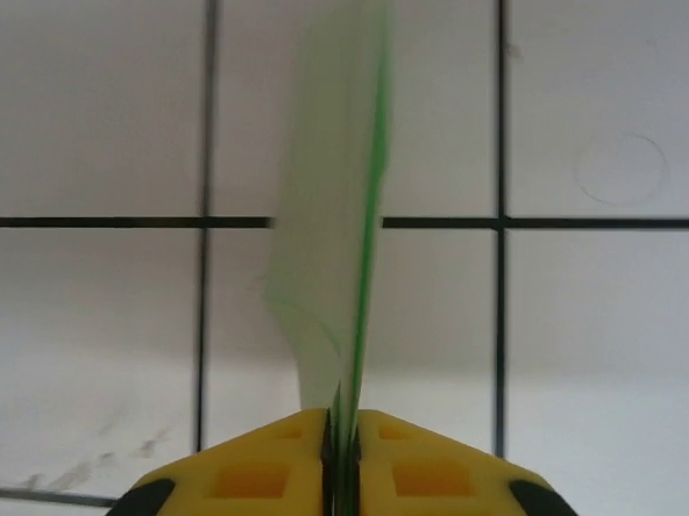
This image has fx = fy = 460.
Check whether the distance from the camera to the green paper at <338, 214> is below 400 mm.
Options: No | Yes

Yes

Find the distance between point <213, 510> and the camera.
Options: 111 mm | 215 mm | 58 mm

58 mm

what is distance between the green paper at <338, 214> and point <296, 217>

14 mm.

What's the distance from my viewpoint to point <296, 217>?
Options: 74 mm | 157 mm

157 mm

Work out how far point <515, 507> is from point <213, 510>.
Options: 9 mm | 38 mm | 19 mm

38 mm

